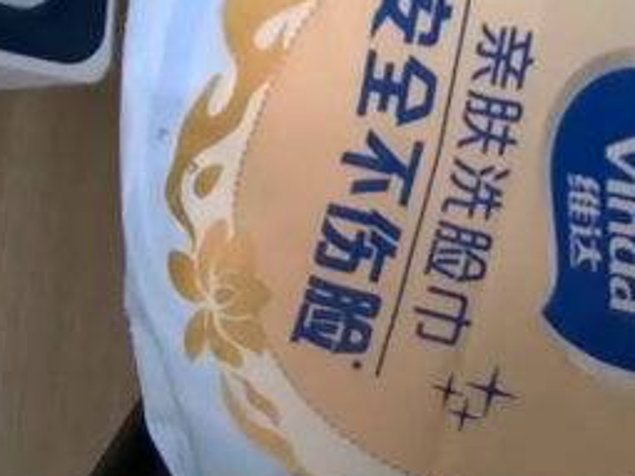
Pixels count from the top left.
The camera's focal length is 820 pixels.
what is distance of the pack located at x=556, y=270 to the camera
Answer in cm. Tell me briefly.
I'd estimate 6.5 centimetres.
Tell me the distance between the camera and the surface at x=494, y=382. Answer in cm. Tell me briefly.
Maybe 6.7 centimetres.
What is the distance between the camera and the surface at x=364, y=352 in cm? Tell me briefly.
6.9 centimetres.
Determine whether the surface at x=591, y=135 is located at a distance greater than 9.2 centimetres from the camera. (yes/no)
No
Camera distance of the surface at x=352, y=419 in cm? Tell me briefly.
It's roughly 7.0 centimetres from the lens.
camera to the surface at x=583, y=262 distance pls
Answer in cm. Tell me briefly.
Depth: 6.4 centimetres.
Depth of the surface at x=277, y=175 from the viewer in cm? Tell me briefly.
The depth is 7.1 centimetres.
